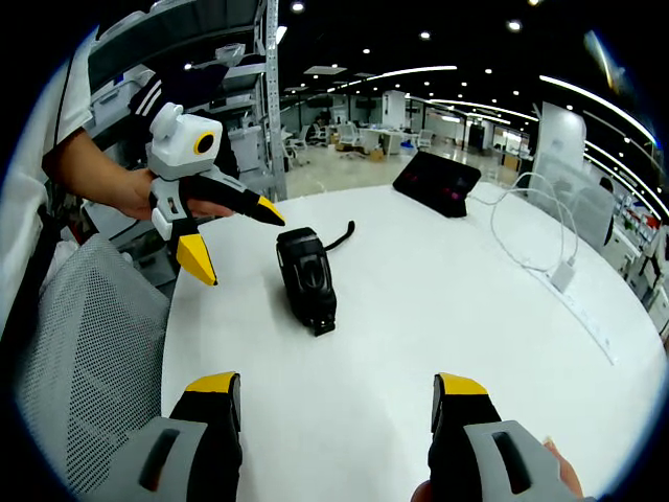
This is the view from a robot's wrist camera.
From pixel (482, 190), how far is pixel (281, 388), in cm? 84.0 cm
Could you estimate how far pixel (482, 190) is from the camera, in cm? It's 64.8 cm away.
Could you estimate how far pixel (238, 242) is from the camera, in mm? Approximately 383 mm.
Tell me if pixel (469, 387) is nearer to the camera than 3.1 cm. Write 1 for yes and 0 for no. 0
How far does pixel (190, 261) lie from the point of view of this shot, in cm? About 14.7 cm from the camera.
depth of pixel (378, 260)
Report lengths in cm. Depth: 32.3 cm.
